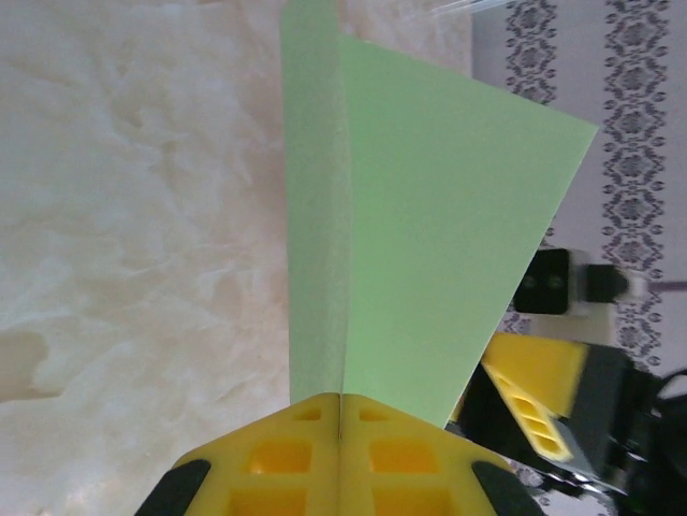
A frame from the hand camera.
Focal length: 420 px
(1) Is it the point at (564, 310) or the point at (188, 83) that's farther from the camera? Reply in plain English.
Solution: I'd go with the point at (564, 310).
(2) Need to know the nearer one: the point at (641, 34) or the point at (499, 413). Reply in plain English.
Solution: The point at (499, 413) is in front.
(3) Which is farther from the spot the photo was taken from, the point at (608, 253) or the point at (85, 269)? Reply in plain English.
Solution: My answer is the point at (608, 253).
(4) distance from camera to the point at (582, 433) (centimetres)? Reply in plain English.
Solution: About 17.3 cm from the camera.
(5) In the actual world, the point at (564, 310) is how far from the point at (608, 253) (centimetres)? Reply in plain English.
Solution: Approximately 43.5 cm.
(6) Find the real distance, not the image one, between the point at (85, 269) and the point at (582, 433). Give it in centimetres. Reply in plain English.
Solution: 21.0 cm
